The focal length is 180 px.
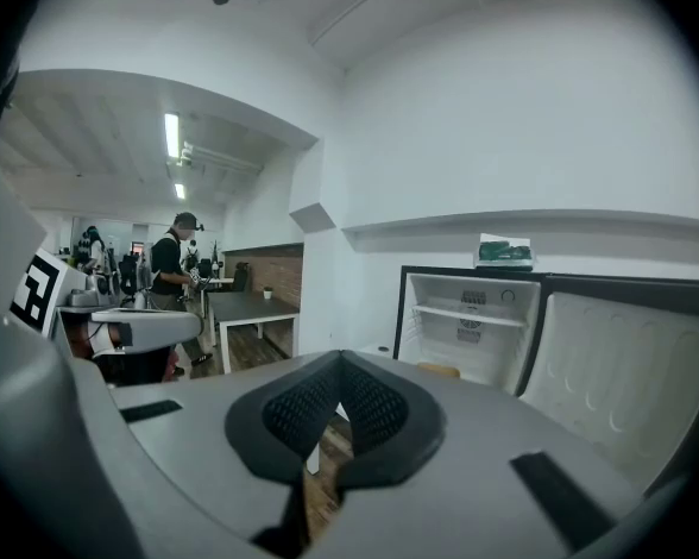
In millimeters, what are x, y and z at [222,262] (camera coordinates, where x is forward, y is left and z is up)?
(4687, 3800, 467)

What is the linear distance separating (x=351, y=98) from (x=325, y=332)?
1.933 meters

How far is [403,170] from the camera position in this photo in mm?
842

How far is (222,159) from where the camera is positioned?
239.1 cm

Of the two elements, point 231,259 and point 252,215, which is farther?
point 231,259

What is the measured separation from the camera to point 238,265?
10.906 ft

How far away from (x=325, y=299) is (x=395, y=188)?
85.4 centimetres

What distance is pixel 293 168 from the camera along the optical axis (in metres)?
1.890

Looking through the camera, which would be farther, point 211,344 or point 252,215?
point 252,215

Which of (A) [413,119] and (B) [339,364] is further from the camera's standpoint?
(A) [413,119]

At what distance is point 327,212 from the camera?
1.116 meters

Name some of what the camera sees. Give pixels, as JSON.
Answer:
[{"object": "person", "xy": [178, 270]}]

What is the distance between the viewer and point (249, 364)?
1.946 metres

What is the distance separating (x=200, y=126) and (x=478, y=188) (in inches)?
143.76

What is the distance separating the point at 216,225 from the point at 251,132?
378.2 cm

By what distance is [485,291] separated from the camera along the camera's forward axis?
57.7cm

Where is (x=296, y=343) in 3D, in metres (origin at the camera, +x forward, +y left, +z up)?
(1.875, 0.573, -0.702)

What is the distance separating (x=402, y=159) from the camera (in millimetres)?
842
